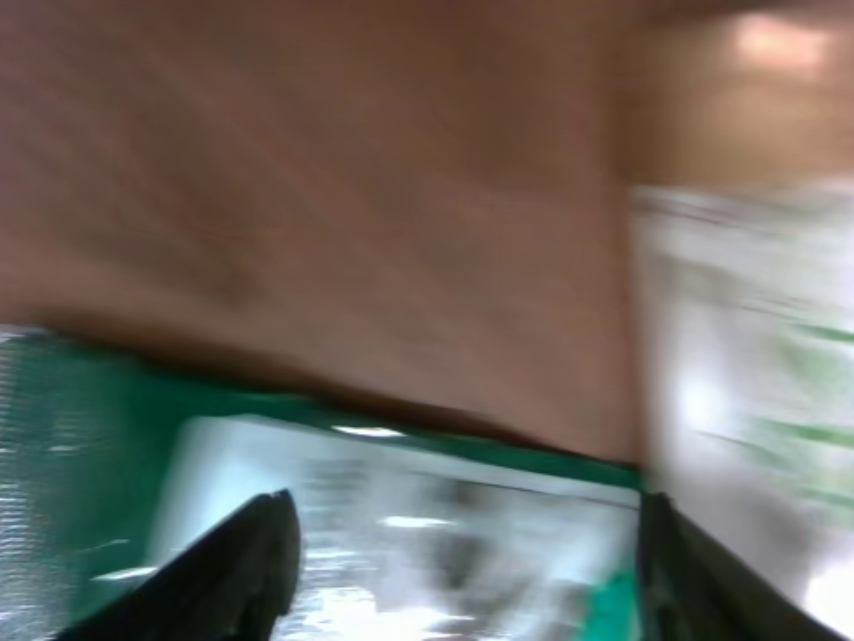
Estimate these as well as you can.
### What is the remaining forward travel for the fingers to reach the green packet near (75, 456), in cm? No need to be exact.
2 cm

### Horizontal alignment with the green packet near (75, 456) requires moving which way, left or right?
left

